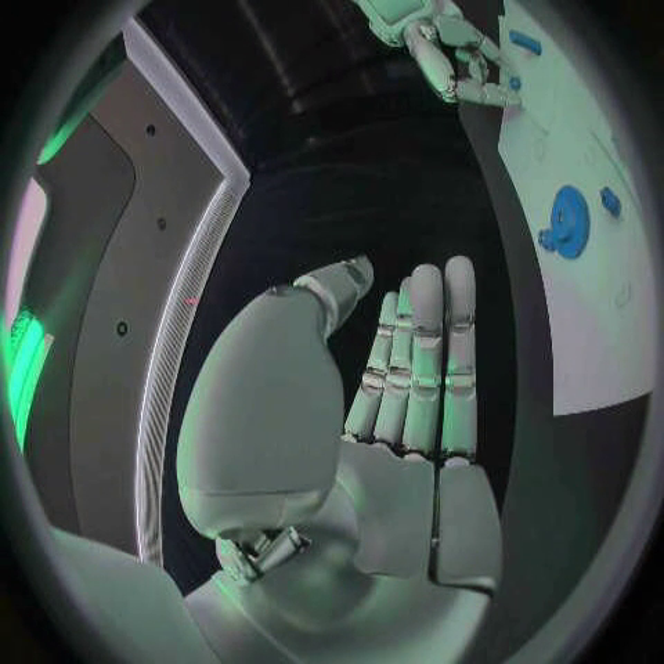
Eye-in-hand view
How far off is the surface at (298, 198) from whoever took this picture? Report lengths in centimetres. Digits only.
105.4

How far from the camera would you say the surface at (278, 251) is? Report lengths in centimetres. Digits only.
98.9

For this image, determine the depth of the surface at (245, 168). Report lengths in centimetres. Digits only.
144.4

Distance, the surface at (195, 295) to the surface at (257, 271)? Report lengths in centimetres. Digits only.
67.0

What is the true 3D distance from the surface at (179, 234) to the surface at (245, 168)? Report lengths in centimetres. Digits only.
83.4

Quick one: the surface at (257, 271) nearer the lens than the surface at (195, 295)?
yes

The surface at (179, 234) is how far from the camera? Report lengths in centimetres. Digits only.
109.3

Depth of the surface at (195, 280) from the viewer? Report lengths in centimetres. Digits only.
120.9

